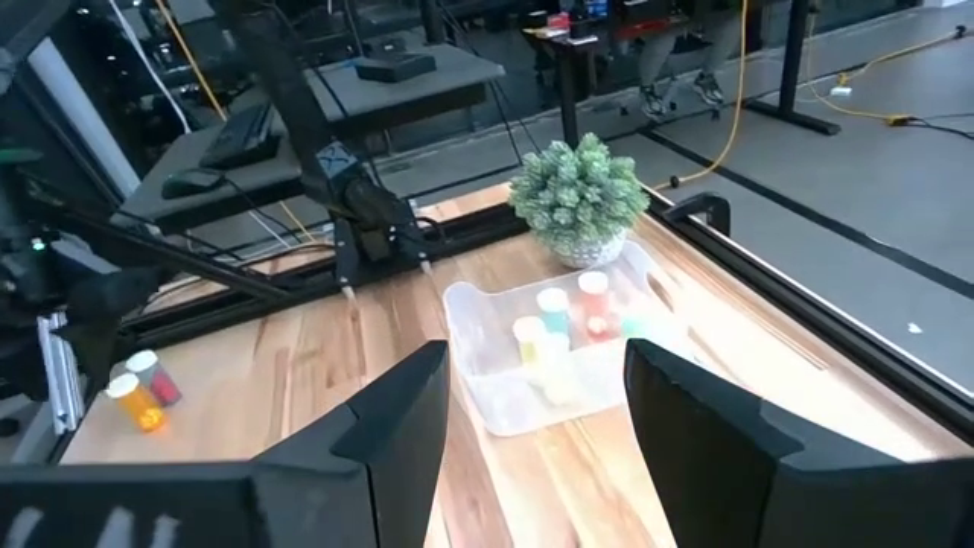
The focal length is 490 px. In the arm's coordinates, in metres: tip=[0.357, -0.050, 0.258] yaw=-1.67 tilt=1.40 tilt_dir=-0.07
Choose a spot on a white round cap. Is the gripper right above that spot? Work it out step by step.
White round cap: at (594, 280)
Going straight down, the gripper lands: below the image
Gap right in the image ≈ 0.047 m
Gap up in the image ≈ 0.315 m
Image right, in the arm's axes = (cos(yaw), sin(yaw)) = (cos(-1.67), sin(-1.67)) = (-0.099, -0.995)
Image up, in the arm's axes = (-sin(yaw), cos(yaw)) = (0.995, -0.099)
Move = gap right × image right + gap up × image up = 0.047 × (-0.099, -0.995) + 0.315 × (0.995, -0.099) = (0.309, -0.078) m
New position = tip + move = (0.357, -0.050) + (0.309, -0.078) = (0.666, -0.128) m
Length of the move = √(0.309² + (-0.078)²) = 0.319 m
Lined up (within 0.02 m)? 0.319 ≥ 0.02, so no
